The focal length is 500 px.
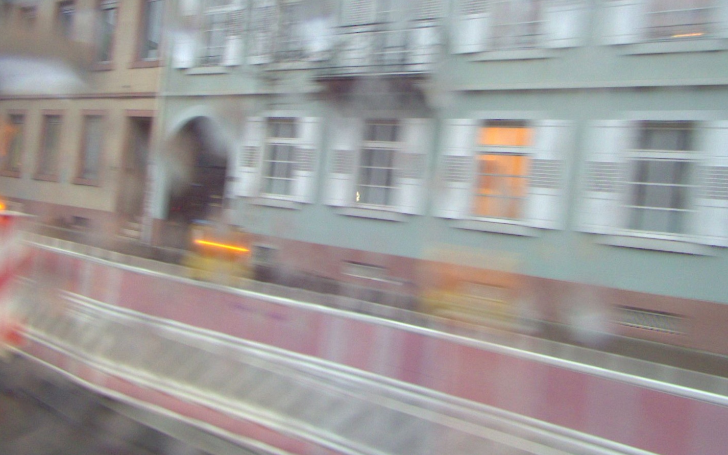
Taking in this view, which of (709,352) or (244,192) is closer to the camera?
(709,352)

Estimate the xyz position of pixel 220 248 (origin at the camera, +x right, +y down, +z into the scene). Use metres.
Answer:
(-0.93, 0.13, 3.25)

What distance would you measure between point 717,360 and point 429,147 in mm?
6121

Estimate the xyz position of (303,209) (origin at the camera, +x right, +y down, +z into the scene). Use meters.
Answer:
(-1.46, -0.42, 12.06)

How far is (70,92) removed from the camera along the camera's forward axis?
16.5 m

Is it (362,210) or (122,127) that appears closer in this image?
(362,210)

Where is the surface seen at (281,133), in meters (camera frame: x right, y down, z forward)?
(-2.36, -2.56, 14.27)

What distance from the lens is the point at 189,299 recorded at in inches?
307

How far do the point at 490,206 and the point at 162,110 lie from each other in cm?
981

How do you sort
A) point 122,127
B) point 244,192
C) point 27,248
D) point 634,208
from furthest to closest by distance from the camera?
point 122,127
point 244,192
point 634,208
point 27,248

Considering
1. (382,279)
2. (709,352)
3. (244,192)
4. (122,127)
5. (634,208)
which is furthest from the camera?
(122,127)

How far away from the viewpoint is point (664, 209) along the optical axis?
885 cm

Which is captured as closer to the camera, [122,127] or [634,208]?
[634,208]

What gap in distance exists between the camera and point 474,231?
10.2 meters

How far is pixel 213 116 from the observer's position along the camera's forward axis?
1353 centimetres

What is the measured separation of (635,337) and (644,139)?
3459 millimetres

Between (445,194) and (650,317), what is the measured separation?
4229 millimetres

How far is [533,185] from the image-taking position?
9.62 m

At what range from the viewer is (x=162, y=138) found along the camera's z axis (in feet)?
47.4

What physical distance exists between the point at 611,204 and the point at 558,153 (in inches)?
50.5

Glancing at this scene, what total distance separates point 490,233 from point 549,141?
1.99 meters

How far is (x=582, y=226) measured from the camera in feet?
30.4

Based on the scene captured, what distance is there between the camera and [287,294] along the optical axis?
24.5 ft
